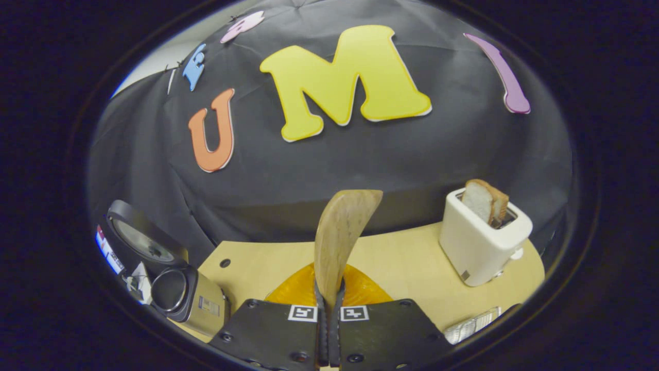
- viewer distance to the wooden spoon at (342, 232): 85 mm
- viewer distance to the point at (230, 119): 427 mm
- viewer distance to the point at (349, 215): 85 mm
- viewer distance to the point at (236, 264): 548 mm
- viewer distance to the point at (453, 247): 294 mm
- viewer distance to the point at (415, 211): 443 mm
